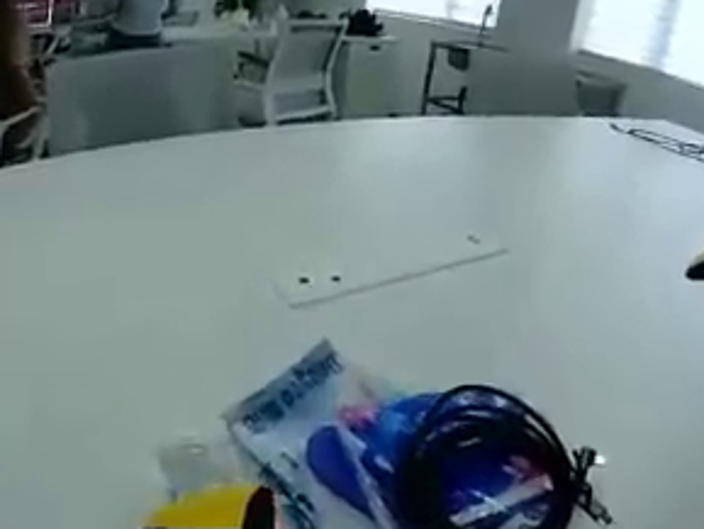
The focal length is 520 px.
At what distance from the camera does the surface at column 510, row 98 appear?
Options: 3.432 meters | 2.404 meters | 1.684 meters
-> 1.684 meters
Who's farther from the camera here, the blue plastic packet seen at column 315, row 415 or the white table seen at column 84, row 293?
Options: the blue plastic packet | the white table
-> the white table
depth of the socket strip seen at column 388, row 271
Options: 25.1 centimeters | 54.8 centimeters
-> 54.8 centimeters
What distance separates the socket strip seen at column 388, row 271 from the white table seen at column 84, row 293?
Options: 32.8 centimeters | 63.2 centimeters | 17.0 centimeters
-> 32.8 centimeters
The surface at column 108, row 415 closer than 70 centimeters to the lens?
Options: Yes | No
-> Yes
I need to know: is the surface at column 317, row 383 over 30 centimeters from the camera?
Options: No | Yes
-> Yes
